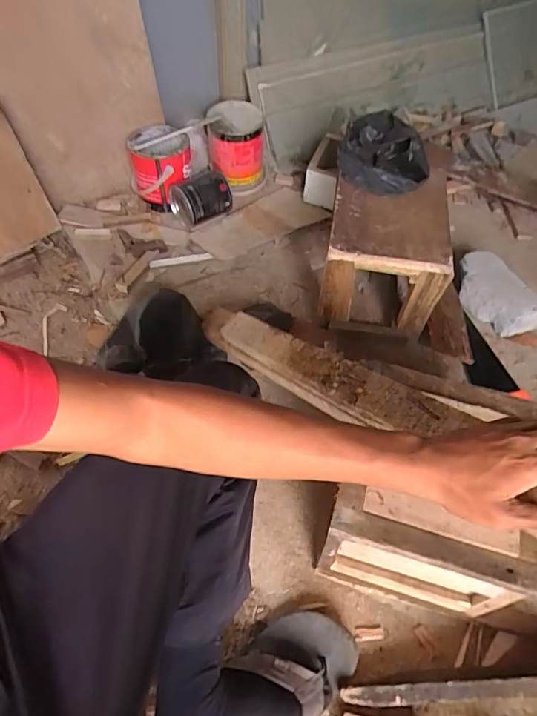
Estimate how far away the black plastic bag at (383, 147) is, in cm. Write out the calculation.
Edges: (337, 162), (428, 162)
True size ≈ 18.9 cm
Size in pixels = 428 - 337 = 91 px
Focal length ≈ 470 px
Depth = focal length * true size / size in pixels = 470 * 18.9 / 91 = 97.6 cm
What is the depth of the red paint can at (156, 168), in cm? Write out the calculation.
Edges: (159, 124), (159, 211)
True size ≈ 22.6 cm
Size in pixels = 211 - 124 = 87 px
Depth = focal length * true size / size in pixels = 470 * 22.6 / 87 = 122.1 cm
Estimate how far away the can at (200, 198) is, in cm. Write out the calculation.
Edges: (170, 209), (229, 186)
True size ≈ 16.2 cm
Size in pixels = sqrt((229 - 170)^2 + (209 - 186)^2) = 63 px
Depth = focal length * true size / size in pixels = 470 * 16.2 / 63 = 120.9 cm
